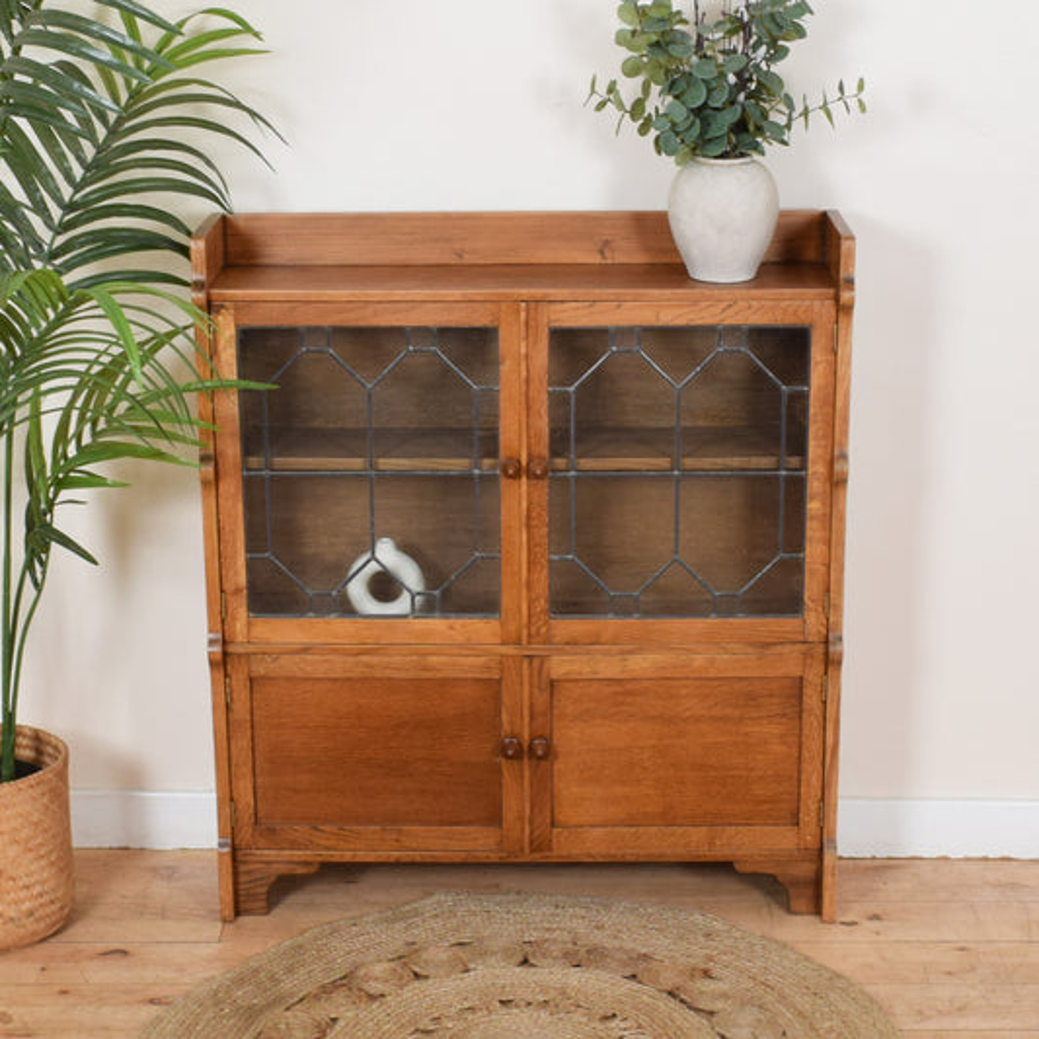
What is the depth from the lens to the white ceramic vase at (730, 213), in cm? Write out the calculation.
Edges: (723, 159), (723, 284)
Real size parallel to the image plane ~ 20.1 cm
Apparent size = 284 - 159 = 125 px
Focal length ~ 1640 px
Distance = focal length * real size / apparent size = 1640 * 20.1 / 125 = 263.7 cm
